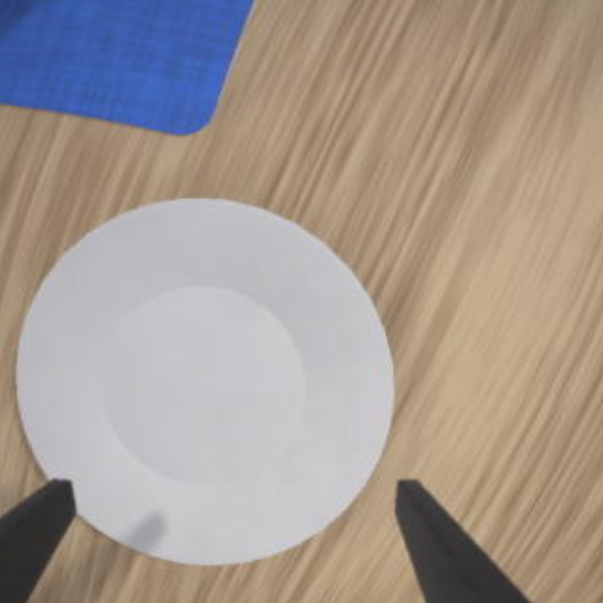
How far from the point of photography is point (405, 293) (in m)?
0.227

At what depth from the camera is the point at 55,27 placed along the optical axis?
19.9 centimetres

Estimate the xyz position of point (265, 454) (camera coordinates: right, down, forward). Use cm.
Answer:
(-1.7, 7.0, 22.8)

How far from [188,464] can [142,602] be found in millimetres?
97

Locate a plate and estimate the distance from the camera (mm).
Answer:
(205, 380), 221 mm

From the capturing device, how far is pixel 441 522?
74mm

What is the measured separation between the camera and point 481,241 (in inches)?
8.89

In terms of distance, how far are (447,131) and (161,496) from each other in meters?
0.215

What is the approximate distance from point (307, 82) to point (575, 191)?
0.138 metres

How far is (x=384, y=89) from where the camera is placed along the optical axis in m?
0.215

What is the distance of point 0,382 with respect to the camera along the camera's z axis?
0.219m

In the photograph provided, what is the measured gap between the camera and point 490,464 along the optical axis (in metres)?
0.240

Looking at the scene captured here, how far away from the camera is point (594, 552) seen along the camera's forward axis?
0.255 metres

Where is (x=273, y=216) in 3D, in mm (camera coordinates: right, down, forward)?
(-11, -34, 199)
